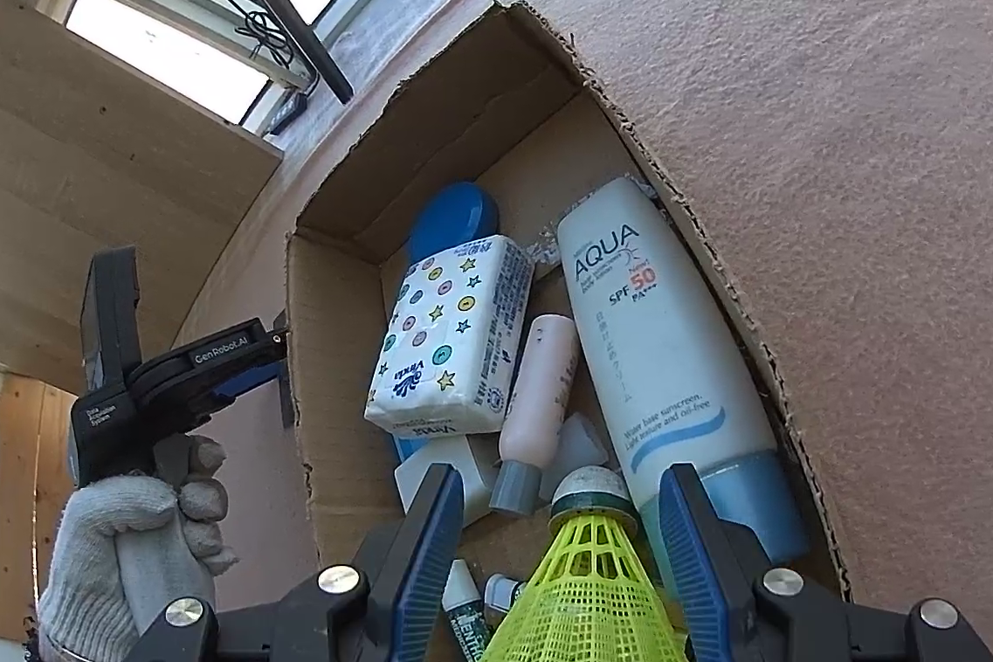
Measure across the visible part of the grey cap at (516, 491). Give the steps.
Actual size ≈ 1.8 cm
Edges: (510, 515), (524, 463)
Apparent size = √((524 − 510)² + (515 − 463)²) = 54 px
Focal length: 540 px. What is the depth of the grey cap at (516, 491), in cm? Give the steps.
Distance = focal length × actual size ÷ apparent size = 540 × 1.8 ÷ 54 = 18.0 cm
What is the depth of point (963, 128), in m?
0.14
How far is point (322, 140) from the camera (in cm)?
41.2
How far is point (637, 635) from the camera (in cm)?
11.4
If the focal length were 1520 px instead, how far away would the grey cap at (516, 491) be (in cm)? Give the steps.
Distance = focal length × actual size ÷ apparent size = 1520 × 1.8 ÷ 54 = 50.7 cm
